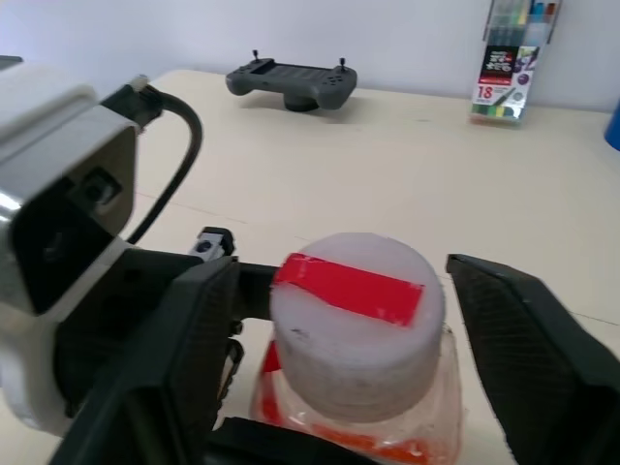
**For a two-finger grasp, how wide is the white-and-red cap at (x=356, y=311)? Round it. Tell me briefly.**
In reality, the white-and-red cap at (x=356, y=311) is 0.04 meters wide.

